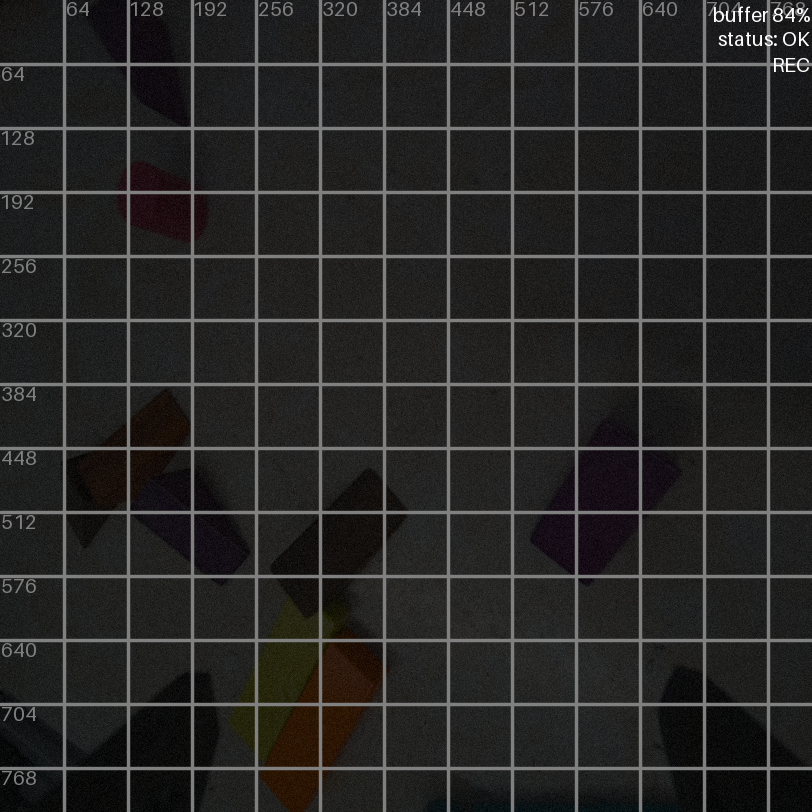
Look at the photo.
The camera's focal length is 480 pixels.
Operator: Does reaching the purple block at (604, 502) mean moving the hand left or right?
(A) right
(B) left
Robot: (A)
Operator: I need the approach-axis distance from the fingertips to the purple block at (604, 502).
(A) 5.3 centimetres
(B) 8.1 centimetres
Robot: (B)
